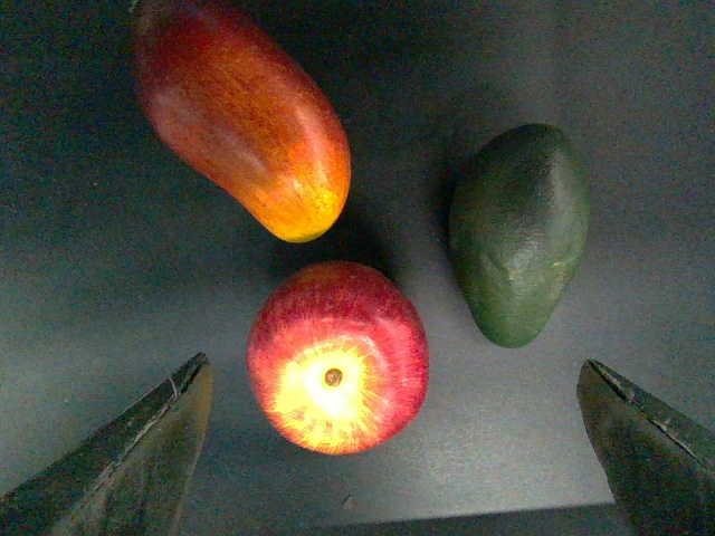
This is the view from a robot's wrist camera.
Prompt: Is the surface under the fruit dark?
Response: Yes, the fruit is lying on a dark surface.

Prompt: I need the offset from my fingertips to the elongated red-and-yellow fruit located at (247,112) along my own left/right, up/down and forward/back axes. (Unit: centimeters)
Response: Left by 5.1cm, then up by 3.8cm, then forward by 10.3cm

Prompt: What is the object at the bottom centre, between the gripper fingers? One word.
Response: Apple

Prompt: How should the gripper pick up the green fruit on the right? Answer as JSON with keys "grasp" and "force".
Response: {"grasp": "across its narrower width, near the middle", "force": "gentle"}

